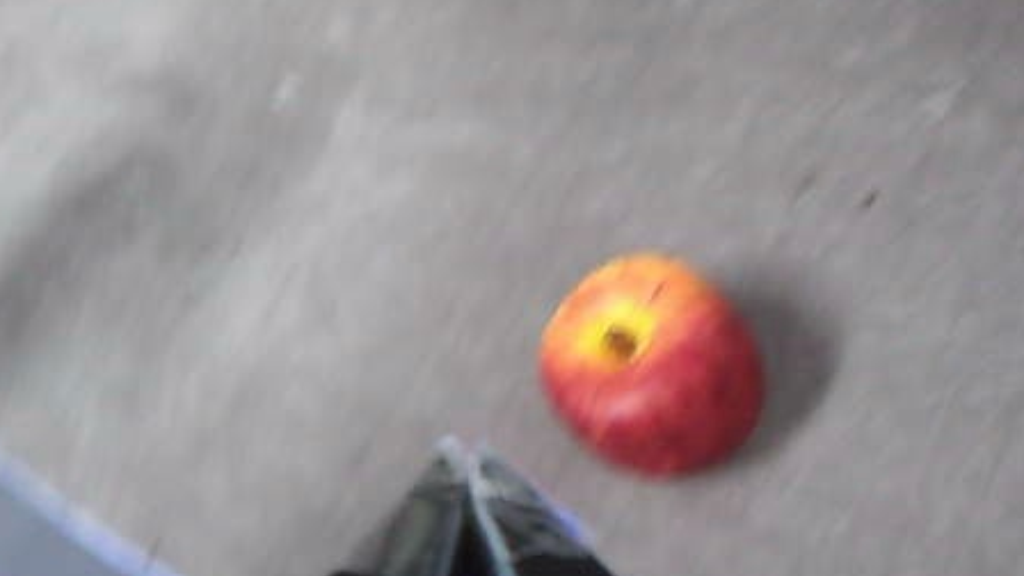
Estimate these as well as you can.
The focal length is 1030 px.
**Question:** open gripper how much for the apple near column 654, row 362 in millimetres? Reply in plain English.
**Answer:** The true width of the apple near column 654, row 362 is 75 mm.

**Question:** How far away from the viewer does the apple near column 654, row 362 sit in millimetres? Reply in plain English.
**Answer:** Relative to the camera, the apple near column 654, row 362 sits at a depth of 322 mm.

